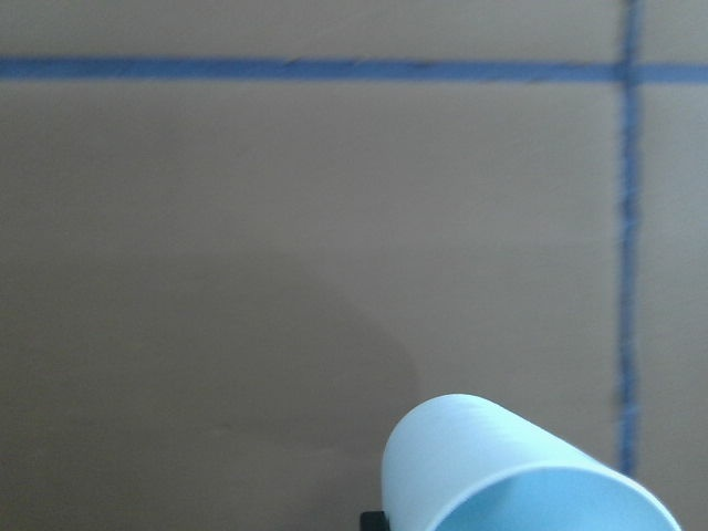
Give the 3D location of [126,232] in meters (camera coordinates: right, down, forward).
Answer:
(-0.098, -0.015, 0.221)

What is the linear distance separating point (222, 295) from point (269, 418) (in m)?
0.058

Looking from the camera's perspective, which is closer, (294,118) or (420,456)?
(420,456)

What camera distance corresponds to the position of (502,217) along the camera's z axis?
0.237m

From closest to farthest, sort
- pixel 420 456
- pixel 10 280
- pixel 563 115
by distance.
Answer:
1. pixel 420 456
2. pixel 10 280
3. pixel 563 115

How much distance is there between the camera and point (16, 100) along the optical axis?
0.215m

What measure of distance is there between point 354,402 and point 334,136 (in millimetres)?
119

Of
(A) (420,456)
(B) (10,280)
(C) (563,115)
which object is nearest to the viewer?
(A) (420,456)

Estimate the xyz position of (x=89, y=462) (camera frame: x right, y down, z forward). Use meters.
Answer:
(-0.113, 0.083, 0.219)

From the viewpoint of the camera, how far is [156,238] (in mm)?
222

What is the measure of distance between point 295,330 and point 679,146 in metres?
0.204

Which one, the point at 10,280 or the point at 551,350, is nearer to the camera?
the point at 10,280

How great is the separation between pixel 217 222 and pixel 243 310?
1.57 inches

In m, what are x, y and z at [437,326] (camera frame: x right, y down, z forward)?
(0.038, 0.027, 0.234)

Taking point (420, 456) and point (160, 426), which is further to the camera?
point (160, 426)

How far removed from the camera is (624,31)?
24.3cm

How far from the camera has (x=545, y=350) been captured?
0.788 feet

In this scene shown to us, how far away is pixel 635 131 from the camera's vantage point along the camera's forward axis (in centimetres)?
24.6

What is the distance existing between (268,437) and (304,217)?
0.323 ft

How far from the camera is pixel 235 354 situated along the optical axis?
22.5 centimetres

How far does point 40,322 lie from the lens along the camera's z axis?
0.217m

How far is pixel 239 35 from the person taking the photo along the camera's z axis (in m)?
0.225

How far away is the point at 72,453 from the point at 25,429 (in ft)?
0.070
